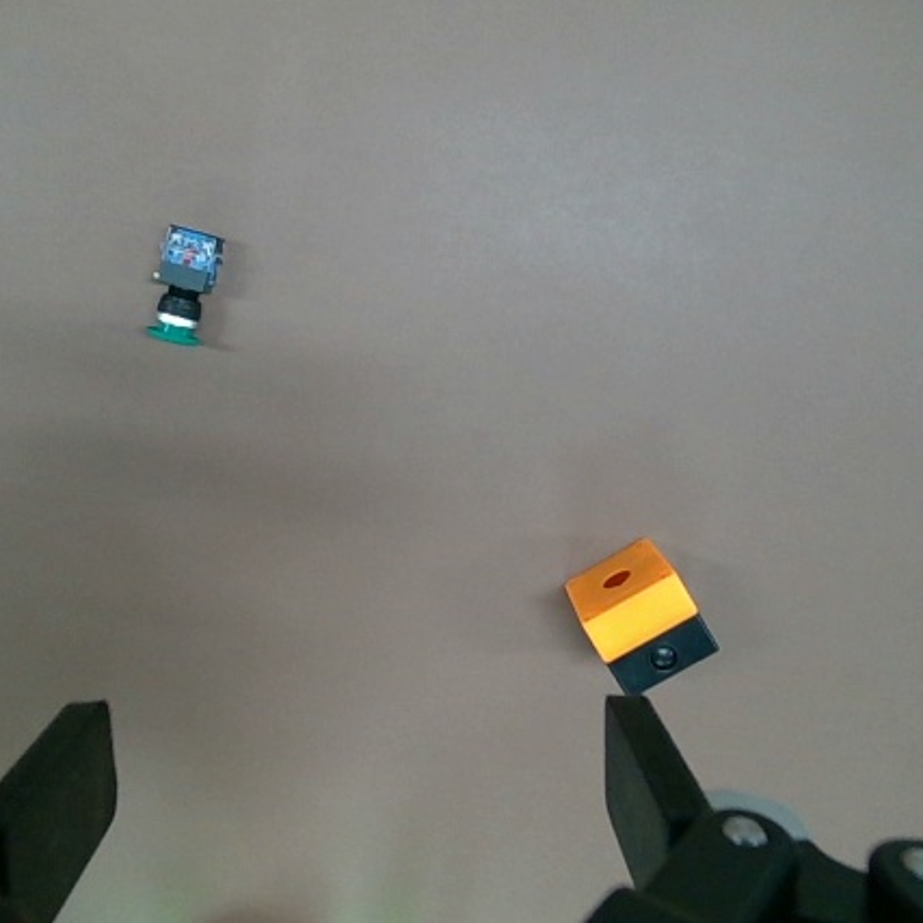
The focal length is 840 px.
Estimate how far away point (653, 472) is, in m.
0.620
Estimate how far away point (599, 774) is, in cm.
66.4
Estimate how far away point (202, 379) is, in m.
0.611
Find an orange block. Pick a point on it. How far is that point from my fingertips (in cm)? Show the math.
Where the fingertips would meet: at (360, 712), depth ≈ 16.4 cm
Orange block: at (630, 599), depth ≈ 56.0 cm
Ahead = object depth - fingertip depth = 56.0 - 16.4 = 39.6 cm
Right of the fingertips ≈ 15.5 cm
Down from the fingertips ≈ 6.9 cm
Total distance = sqrt(ahead^2 + right^2 + down^2) = sqrt(39.6^2 + 15.5^2 + 6.9^2) = 43.1 cm
